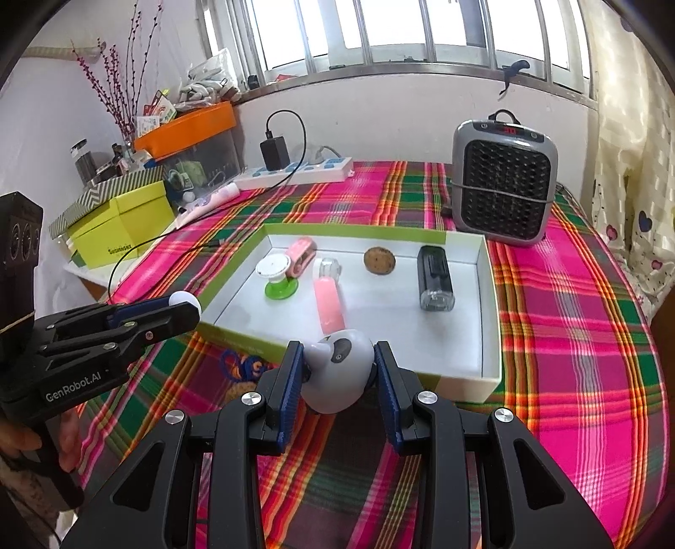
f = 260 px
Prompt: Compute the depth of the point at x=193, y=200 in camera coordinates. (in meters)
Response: 0.555 m

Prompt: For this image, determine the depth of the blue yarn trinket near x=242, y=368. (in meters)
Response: 0.176 m

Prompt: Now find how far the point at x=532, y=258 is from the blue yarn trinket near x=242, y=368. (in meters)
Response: 0.301 m

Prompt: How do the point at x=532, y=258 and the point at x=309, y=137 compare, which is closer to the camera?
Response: the point at x=532, y=258

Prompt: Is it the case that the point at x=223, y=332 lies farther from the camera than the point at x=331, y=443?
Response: yep

